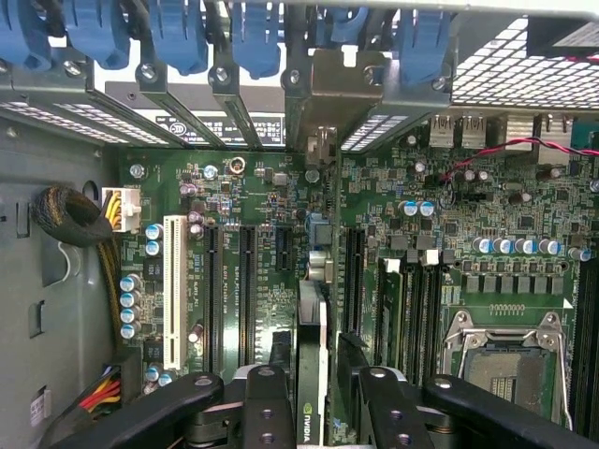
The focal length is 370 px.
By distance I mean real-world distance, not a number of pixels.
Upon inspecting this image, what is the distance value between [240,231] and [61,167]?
9.3cm

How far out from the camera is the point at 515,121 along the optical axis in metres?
0.186

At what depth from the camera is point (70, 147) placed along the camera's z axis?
0.571 feet

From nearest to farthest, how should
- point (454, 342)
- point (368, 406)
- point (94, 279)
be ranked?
point (368, 406)
point (94, 279)
point (454, 342)

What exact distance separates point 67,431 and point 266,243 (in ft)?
0.419

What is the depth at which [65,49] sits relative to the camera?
98 millimetres

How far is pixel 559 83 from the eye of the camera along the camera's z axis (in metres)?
0.144

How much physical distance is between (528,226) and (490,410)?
0.167 meters

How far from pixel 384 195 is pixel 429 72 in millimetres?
123

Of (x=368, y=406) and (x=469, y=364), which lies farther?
(x=469, y=364)

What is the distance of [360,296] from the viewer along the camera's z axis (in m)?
0.217

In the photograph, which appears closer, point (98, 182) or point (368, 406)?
point (368, 406)

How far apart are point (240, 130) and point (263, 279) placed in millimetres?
90

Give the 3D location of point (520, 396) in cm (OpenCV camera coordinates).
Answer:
(13.7, 10.3, 22.4)

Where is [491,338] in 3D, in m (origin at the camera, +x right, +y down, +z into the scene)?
(0.116, 0.066, 0.219)

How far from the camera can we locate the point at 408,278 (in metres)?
0.216

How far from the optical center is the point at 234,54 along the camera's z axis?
0.301ft

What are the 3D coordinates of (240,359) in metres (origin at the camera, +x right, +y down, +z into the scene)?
(-0.035, 0.078, 0.218)

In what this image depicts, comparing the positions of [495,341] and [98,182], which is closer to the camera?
[98,182]

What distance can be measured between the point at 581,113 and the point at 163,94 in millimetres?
196

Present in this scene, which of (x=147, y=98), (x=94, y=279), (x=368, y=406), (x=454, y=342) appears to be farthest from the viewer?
(x=454, y=342)

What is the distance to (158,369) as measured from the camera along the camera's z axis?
0.213m

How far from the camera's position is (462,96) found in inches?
6.58
